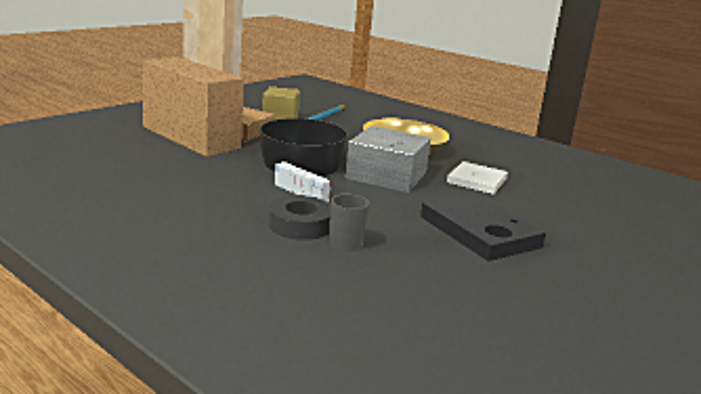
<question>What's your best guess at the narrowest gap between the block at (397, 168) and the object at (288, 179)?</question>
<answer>About 0.070 m</answer>
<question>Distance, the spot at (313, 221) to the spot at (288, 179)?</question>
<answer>About 0.117 m</answer>
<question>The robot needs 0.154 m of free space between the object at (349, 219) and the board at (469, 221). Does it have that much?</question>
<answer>No</answer>
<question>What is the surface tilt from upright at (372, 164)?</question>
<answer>About 0 deg</answer>
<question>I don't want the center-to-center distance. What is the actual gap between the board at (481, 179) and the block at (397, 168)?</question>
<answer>About 0.031 m</answer>
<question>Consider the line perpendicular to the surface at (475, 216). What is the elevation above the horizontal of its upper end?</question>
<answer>About 89 deg</answer>
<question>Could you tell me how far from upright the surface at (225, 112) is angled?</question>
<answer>About 0 deg</answer>
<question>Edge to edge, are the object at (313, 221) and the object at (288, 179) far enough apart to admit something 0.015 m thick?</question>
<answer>Yes</answer>
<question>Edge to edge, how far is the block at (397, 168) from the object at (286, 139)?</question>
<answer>About 0.011 m</answer>
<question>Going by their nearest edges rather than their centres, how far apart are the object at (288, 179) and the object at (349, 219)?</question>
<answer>About 0.071 m</answer>
